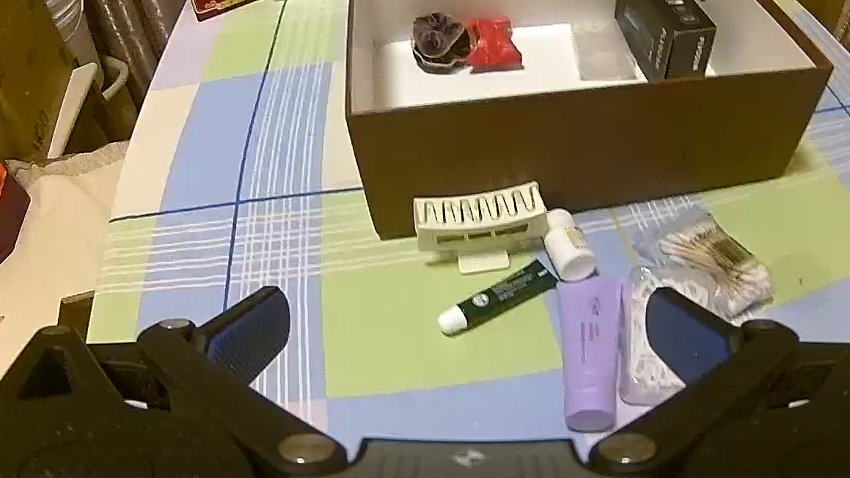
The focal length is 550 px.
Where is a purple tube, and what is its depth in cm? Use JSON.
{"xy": [590, 306], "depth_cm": 32.6}
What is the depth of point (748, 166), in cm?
39.1
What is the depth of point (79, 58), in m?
1.27
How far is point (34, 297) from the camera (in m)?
0.64
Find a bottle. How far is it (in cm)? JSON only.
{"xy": [566, 247], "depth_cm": 34.6}
